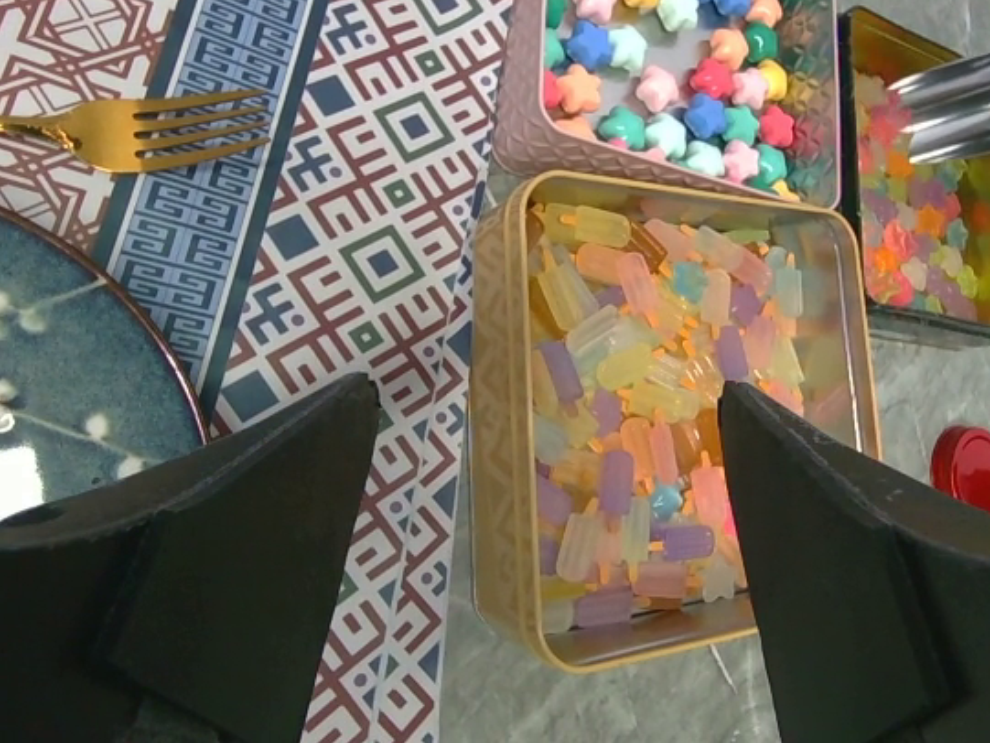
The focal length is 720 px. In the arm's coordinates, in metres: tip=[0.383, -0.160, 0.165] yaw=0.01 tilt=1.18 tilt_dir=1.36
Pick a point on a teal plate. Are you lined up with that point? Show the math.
Teal plate: pixel (96, 405)
Where the gripper would land if lowered straight down: (378, 434)
Gap right in the image ~ -0.092 m
Gap up in the image ~ 0.003 m
Image right, in the arm's axes = (cos(yaw), sin(yaw)) = (cos(0.01), sin(0.01)) = (1.000, 0.010)
Image up, in the arm's axes = (-sin(yaw), cos(yaw)) = (-0.010, 1.000)
Move = gap right * image right + gap up * image up = -0.092 * (1.000, 0.010) + 0.003 * (-0.010, 1.000) = (-0.092, 0.002) m
Target = tip + move = (0.383, -0.160) + (-0.092, 0.002) = (0.291, -0.158) m
Length of the move = sqrt((-0.092)**2 + 0.002**2) = 0.092 m
Lined up (within 0.02 m)? 0.092 >= 0.02, so no
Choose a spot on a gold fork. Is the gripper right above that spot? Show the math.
Gold fork: pixel (121, 136)
Where the gripper would land if lowered straight down: (378, 434)
Gap right in the image ~ -0.099 m
Gap up in the image ~ 0.098 m
Image right, in the arm's axes = (cos(yaw), sin(yaw)) = (cos(0.01), sin(0.01)) = (1.000, 0.010)
Image up, in the arm's axes = (-sin(yaw), cos(yaw)) = (-0.010, 1.000)
Move = gap right * image right + gap up * image up = -0.099 * (1.000, 0.010) + 0.098 * (-0.010, 1.000) = (-0.100, 0.097) m
Target = tip + move = (0.383, -0.160) + (-0.100, 0.097) = (0.283, -0.063) m
Length of the move = sqrt((-0.100)**2 + 0.097**2) = 0.139 m
Lined up (within 0.02 m)? 0.139 >= 0.02, so no
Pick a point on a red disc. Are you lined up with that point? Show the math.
Red disc: pixel (970, 462)
Where the gripper would land if lowered straight down: (378, 434)
Gap right in the image ~ 0.363 m
Gap up in the image ~ -0.001 m
Image right, in the arm's axes = (cos(yaw), sin(yaw)) = (cos(0.01), sin(0.01)) = (1.000, 0.010)
Image up, in the arm's axes = (-sin(yaw), cos(yaw)) = (-0.010, 1.000)
Move = gap right * image right + gap up * image up = 0.363 * (1.000, 0.010) + (-0.001) * (-0.010, 1.000) = (0.363, 0.003) m
Target = tip + move = (0.383, -0.160) + (0.363, 0.003) = (0.746, -0.157) m
Length of the move = sqrt(0.363**2 + 0.003**2) = 0.363 m
Lined up (within 0.02 m)? 0.363 >= 0.02, so no
